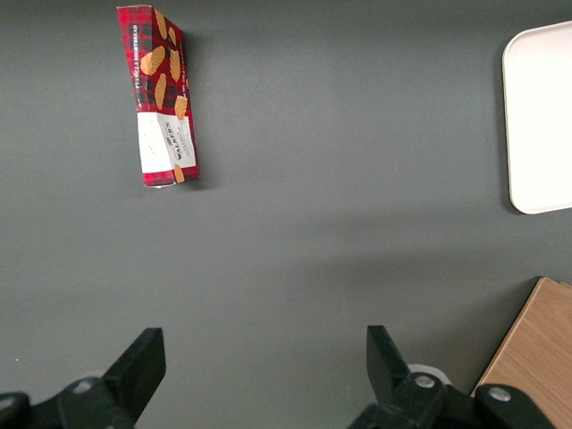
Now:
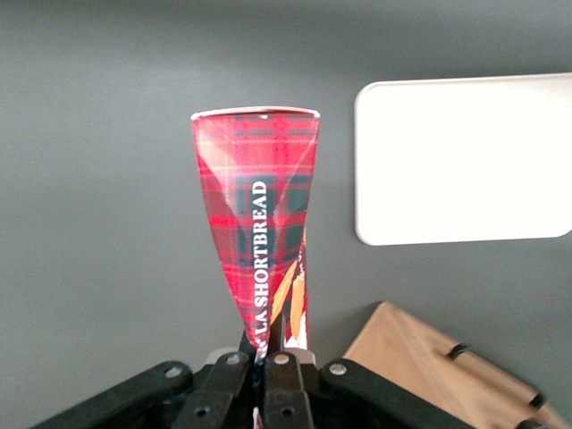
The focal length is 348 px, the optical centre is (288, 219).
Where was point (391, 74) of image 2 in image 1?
[540, 19]
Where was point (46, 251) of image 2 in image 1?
[175, 267]
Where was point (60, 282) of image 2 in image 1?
[190, 299]
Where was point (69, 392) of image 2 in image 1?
[207, 413]
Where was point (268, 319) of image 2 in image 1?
moved
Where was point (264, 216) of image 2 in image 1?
out of view
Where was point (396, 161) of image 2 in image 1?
[549, 117]
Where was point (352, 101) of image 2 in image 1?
[496, 58]
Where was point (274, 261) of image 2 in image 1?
moved
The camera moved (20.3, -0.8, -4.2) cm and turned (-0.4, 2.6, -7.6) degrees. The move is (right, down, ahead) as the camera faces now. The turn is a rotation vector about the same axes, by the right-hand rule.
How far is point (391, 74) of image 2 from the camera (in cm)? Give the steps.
In image 1: (540, 19)
Lens distortion: small
Corrected for the turn = (540, 19) rotated by (0.4, -2.6, 7.6) degrees = (541, 55)
Disparity in x = 541 − 391 = 150 px
Pixels from centre = 541 − 288 = 253 px
Depth = (focal length × move right − pixels from centre × move ahead) ÷ disparity = (348 × 20.3 − 253 × (-4.2)) ÷ 150 = (7064.4 − (-1062.6)) ÷ 150 = 8127 ÷ 150 = 54.2 cm
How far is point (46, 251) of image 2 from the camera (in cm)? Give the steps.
In image 1: (175, 267)
Lens distortion: small
Corrected for the turn = (175, 267) rotated by (0.4, -2.6, 7.6) degrees = (152, 249)
Disparity in x = 152 − 46 = 106 px
Pixels from centre = 152 − 288 = -136 px
Depth = (focal length × move right − pixels from centre × move ahead) ÷ disparity = (348 × 20.3 − (-136) × (-4.2)) ÷ 106 = (7064.4 − 571.2) ÷ 106 = 6493.2 ÷ 106 = 61.3 cm
